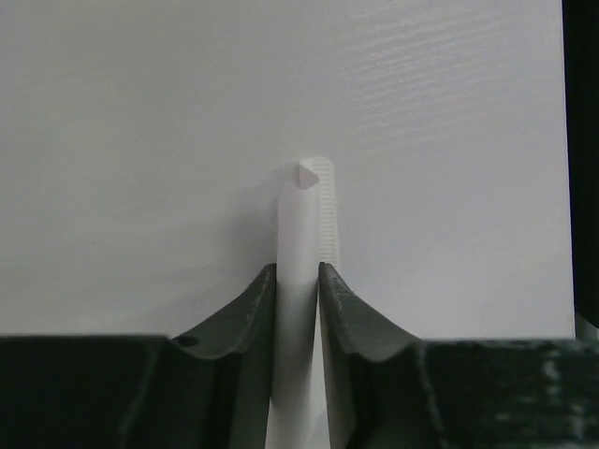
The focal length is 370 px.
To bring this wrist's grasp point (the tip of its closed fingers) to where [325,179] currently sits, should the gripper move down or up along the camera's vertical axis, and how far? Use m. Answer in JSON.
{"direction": "up", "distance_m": 0.036}

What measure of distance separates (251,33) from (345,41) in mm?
32

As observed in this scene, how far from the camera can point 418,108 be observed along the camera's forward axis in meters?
0.13

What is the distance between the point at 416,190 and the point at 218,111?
79 millimetres

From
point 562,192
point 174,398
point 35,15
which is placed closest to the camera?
point 174,398

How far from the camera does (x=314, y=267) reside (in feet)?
0.43

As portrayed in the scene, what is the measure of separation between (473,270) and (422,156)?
0.179ft

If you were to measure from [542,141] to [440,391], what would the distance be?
13.6 cm

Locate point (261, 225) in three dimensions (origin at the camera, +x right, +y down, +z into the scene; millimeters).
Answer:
(-16, -1, 143)

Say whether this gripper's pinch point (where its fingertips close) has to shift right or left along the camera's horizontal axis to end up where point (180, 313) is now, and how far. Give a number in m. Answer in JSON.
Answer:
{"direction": "left", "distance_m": 0.050}

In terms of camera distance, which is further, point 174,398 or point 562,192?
point 562,192

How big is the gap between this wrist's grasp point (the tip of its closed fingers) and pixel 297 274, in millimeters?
21

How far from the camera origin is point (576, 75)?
12.8 cm

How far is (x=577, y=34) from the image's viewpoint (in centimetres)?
12.4

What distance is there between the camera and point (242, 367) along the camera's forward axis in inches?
2.77

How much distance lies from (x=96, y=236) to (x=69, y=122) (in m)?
0.04

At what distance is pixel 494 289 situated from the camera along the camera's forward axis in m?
0.16

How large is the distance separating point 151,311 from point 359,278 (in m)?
0.09

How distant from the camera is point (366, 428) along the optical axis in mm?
65

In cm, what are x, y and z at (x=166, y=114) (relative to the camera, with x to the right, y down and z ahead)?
(-4.8, -4.0, 12.9)

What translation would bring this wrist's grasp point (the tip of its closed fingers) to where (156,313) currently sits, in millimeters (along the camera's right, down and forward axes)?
(-60, 19, 6)

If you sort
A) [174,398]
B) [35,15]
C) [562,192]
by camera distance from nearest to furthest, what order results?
[174,398] < [35,15] < [562,192]

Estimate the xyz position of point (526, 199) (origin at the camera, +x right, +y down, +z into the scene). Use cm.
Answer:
(8.8, -1.1, 14.3)

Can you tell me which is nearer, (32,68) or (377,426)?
(377,426)

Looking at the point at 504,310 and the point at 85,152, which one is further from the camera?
the point at 504,310

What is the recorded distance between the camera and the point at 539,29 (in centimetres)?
12.3

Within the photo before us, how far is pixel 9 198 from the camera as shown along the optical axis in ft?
0.45
